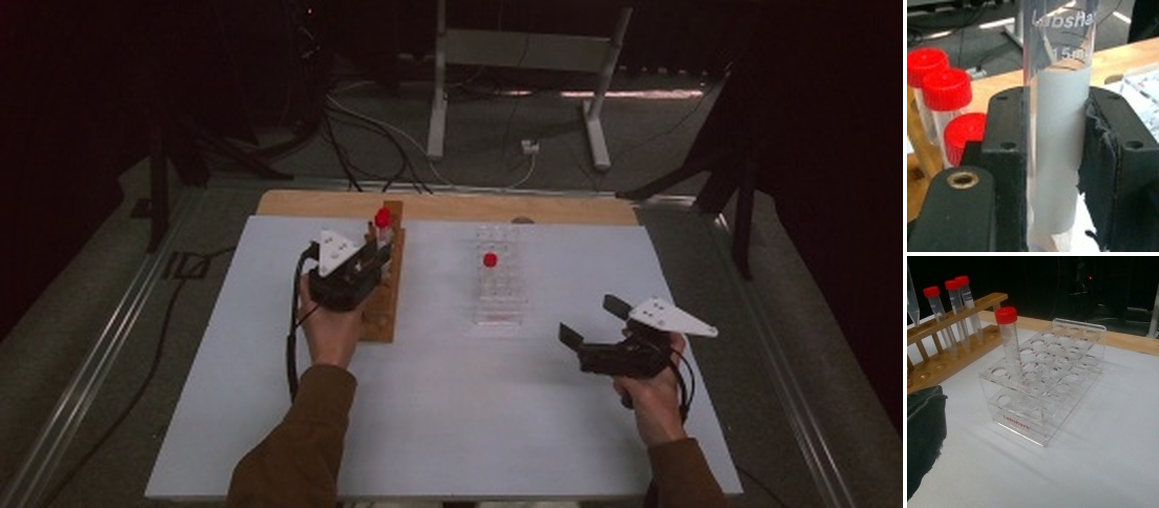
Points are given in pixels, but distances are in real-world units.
Distance, point 1017,224 to point 929,27?
Straight line: 203.2 centimeters.
Distance of point 1149,18 from the lens?
Its depth is about 150.1 centimeters.
I want to know how far point 1038,117 is from the camera.
It's roughly 8.4 centimeters from the lens.
Tell me whether point 1084,83 is closer to the camera than point 908,27.
Yep
Please report the distance between the lens and point 1033,52.
7.7 centimeters, roughly.
Need to know the nearer one: point 929,27 or point 1017,224.
Point 1017,224, by the look of it.
